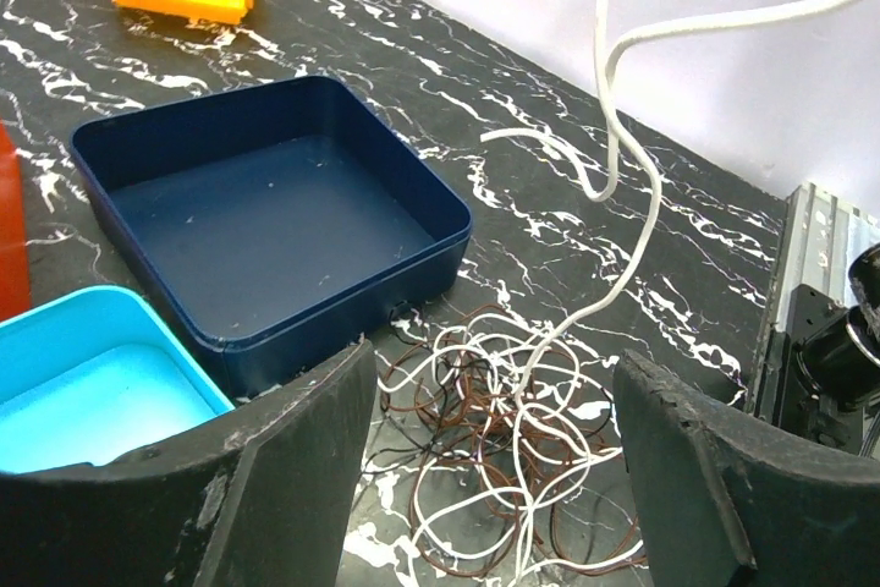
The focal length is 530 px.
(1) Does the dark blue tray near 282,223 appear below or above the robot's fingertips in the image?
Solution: Above.
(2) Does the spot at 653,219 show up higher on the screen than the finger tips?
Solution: Yes.
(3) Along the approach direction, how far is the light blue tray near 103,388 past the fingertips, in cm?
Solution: Around 5.8 centimeters.
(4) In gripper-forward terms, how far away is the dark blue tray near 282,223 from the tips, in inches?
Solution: Around 7.9 inches.
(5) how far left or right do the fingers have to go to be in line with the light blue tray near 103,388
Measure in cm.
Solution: Left 20.7 centimeters.
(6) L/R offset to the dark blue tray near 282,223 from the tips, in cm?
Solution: Left 15.2 centimeters.
